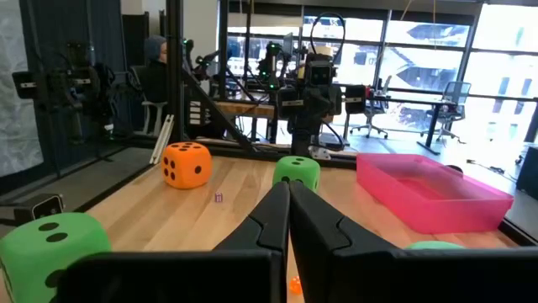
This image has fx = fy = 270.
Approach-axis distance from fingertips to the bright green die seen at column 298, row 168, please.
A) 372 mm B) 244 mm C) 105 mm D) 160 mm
A) 372 mm
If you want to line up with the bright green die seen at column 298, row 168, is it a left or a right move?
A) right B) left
A) right
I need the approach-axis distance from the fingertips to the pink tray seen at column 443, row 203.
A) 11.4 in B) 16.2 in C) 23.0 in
A) 11.4 in
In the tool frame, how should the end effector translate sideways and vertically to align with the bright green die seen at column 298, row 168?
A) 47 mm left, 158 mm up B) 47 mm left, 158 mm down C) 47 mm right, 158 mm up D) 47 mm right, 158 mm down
D) 47 mm right, 158 mm down
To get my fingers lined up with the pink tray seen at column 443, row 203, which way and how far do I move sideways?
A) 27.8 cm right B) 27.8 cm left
A) 27.8 cm right
